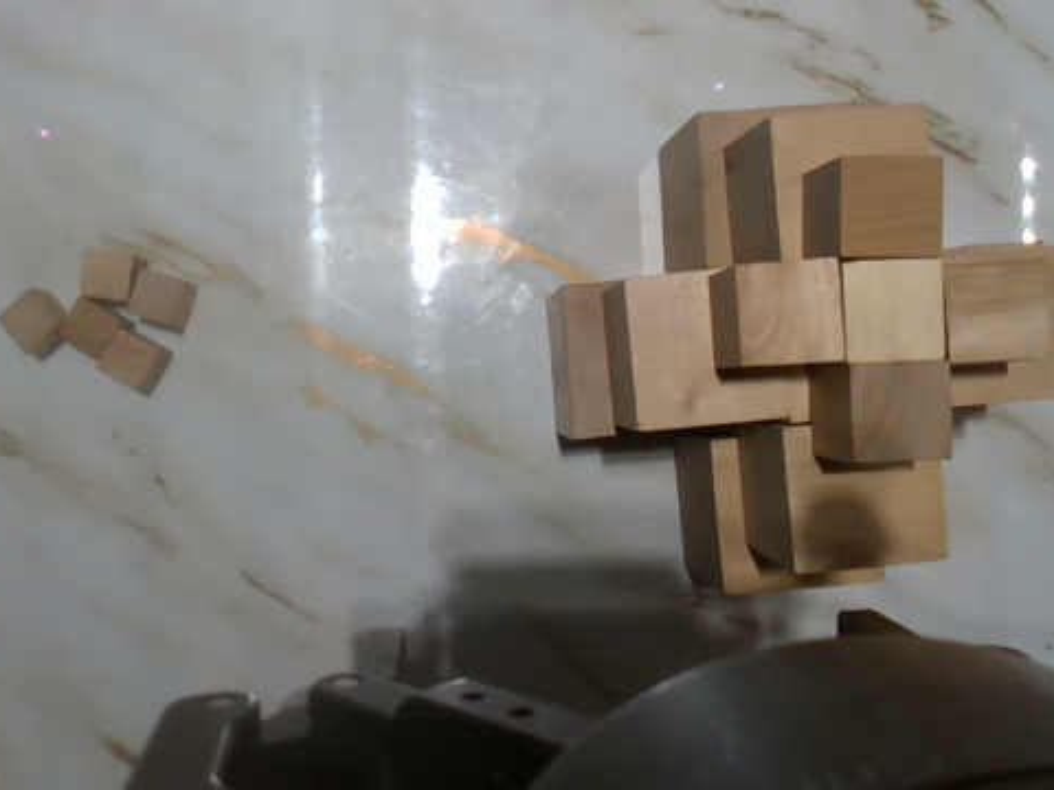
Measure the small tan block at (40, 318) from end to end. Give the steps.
Real span ≈ 2.5 cm
Edge pixels: (15, 344), (58, 301)
Span in pixels = √((58 - 15)² + (344 - 301)²) = 61 px
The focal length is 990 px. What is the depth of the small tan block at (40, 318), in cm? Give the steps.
Distance from the camera = focal length · real span / span in pixels = 990 · 2.5 / 61 = 40.6 cm
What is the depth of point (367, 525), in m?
0.43
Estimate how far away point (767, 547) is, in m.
0.34
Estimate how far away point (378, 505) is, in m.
0.43
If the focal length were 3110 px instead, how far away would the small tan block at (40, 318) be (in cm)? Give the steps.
Distance from the camera = focal length · real span / span in pixels = 3110 · 2.5 / 61 = 127.5 cm
